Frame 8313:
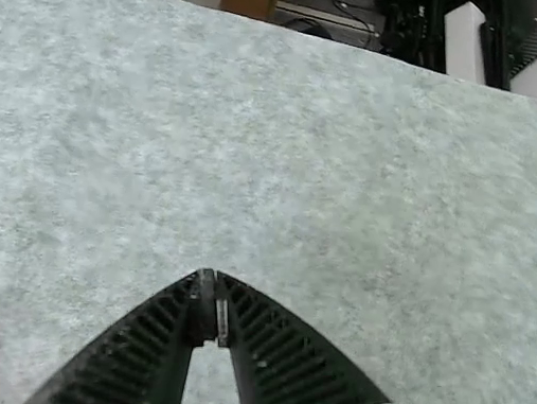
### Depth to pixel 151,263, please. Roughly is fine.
26 centimeters.

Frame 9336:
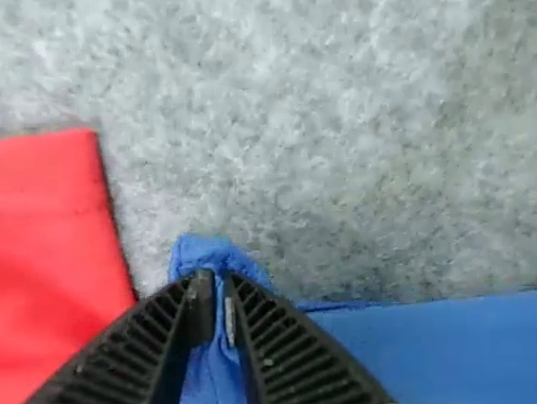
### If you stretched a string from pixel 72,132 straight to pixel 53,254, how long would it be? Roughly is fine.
3 centimeters.

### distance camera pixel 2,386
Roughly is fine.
12 centimeters.

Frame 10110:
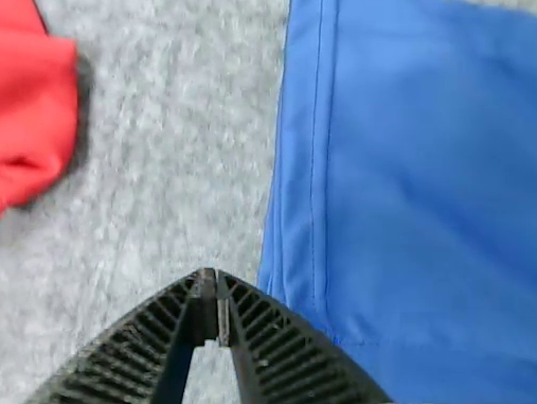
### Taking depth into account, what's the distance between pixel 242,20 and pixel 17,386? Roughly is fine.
18 centimeters.

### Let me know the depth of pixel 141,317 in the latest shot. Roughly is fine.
11 centimeters.

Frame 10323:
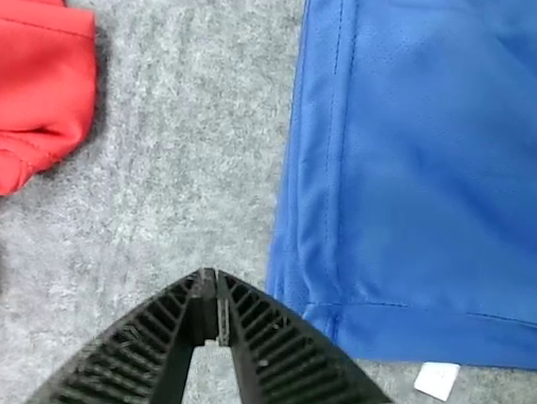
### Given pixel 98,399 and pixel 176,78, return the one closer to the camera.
Pixel 98,399.

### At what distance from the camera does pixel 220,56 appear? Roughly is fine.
20 centimeters.

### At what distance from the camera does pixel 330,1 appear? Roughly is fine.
20 centimeters.

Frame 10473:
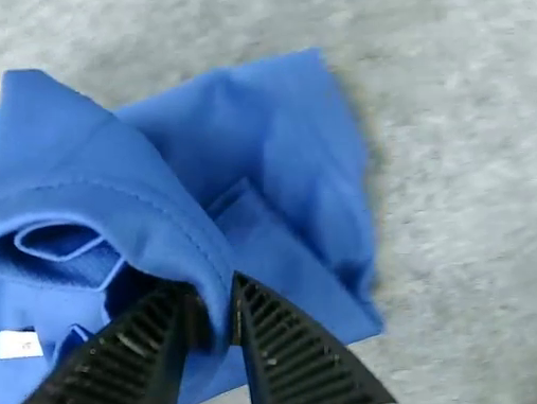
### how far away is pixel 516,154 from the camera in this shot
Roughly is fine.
24 centimeters.

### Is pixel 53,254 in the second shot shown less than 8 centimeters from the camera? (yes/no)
No.

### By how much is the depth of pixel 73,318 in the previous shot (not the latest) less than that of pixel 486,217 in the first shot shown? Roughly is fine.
9 centimeters.

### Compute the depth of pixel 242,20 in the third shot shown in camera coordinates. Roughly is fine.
19 centimeters.

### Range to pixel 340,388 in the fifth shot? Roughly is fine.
9 centimeters.

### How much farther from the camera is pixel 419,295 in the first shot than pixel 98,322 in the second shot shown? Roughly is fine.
16 centimeters.

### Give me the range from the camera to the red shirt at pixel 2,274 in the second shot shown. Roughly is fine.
11 centimeters.

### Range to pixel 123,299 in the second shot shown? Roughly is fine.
12 centimeters.

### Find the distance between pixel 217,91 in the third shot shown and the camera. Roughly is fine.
19 centimeters.

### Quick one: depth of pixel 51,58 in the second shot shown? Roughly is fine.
10 centimeters.

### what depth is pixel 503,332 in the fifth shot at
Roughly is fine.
25 centimeters.

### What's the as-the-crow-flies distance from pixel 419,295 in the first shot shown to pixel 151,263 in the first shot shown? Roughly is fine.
15 centimeters.

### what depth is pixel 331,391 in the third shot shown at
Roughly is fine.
8 centimeters.

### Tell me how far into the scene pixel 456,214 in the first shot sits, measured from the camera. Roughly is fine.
30 centimeters.

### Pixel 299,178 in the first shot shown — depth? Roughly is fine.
29 centimeters.

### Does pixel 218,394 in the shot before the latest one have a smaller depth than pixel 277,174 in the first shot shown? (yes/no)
Yes.

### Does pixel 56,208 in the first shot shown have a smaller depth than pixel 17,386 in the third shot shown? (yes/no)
No.

